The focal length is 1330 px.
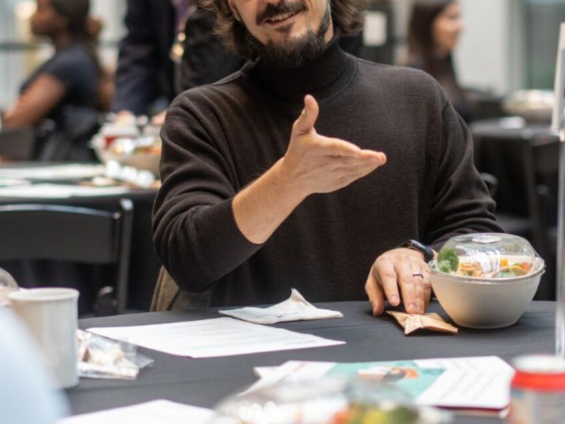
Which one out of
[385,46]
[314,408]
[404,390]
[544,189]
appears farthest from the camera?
[385,46]

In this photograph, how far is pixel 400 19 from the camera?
8.75 metres

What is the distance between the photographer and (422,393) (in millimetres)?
1404

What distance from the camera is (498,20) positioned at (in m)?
8.19

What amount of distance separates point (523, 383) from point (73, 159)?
15.1 feet

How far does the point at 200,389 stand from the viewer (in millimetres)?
1478

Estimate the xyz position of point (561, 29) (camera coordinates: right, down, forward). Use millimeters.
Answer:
(329, -215, 1547)

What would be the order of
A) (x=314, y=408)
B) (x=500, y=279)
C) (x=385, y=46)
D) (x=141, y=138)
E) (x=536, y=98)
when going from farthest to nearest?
(x=385, y=46) > (x=536, y=98) > (x=141, y=138) > (x=500, y=279) > (x=314, y=408)

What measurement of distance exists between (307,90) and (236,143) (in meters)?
0.15

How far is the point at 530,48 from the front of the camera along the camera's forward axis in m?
8.33

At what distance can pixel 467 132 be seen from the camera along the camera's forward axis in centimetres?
236

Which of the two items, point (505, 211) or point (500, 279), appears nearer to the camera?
point (500, 279)

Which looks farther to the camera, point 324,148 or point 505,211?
point 505,211

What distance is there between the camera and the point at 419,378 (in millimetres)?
1468

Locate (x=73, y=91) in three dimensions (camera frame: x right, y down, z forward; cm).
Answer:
(-91, -53, 585)

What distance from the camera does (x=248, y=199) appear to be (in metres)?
1.92

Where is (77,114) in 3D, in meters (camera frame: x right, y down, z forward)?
(-0.88, -0.42, 5.77)

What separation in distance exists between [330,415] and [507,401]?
1.35 feet

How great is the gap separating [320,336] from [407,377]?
287 mm

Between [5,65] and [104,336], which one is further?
[5,65]

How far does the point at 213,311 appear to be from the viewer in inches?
77.3

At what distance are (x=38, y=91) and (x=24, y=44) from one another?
5.27 metres

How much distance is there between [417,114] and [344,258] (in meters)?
0.29
